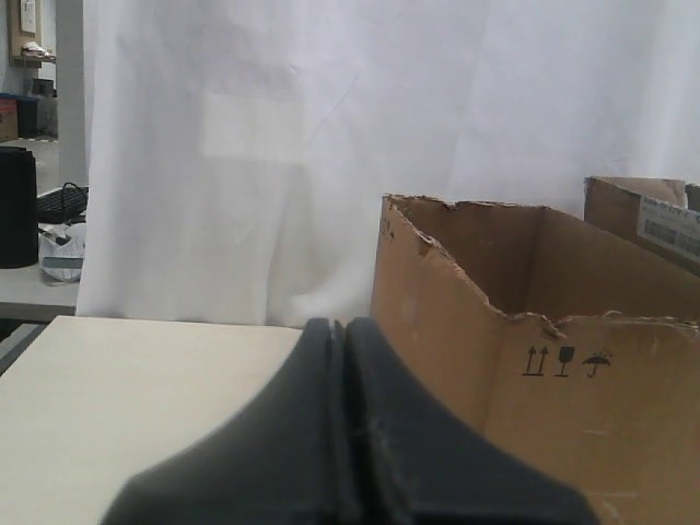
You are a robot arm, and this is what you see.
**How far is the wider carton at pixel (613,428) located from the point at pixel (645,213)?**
28.7cm

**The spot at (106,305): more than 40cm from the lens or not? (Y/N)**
Y

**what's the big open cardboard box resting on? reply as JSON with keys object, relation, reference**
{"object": "big open cardboard box", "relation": "on", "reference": "table"}

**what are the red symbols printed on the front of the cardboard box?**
They're black, not red: up arrows, a glass and an umbrella.

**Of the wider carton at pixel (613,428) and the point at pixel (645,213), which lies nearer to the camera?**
the wider carton

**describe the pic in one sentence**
A large open brown cardboard box with torn edges sits on the right of a pale tabletop in front of a hanging white sheet, with dark gripper fingers in the foreground and part of a cluttered room visible at left.

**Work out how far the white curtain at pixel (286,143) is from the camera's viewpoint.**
63.1cm

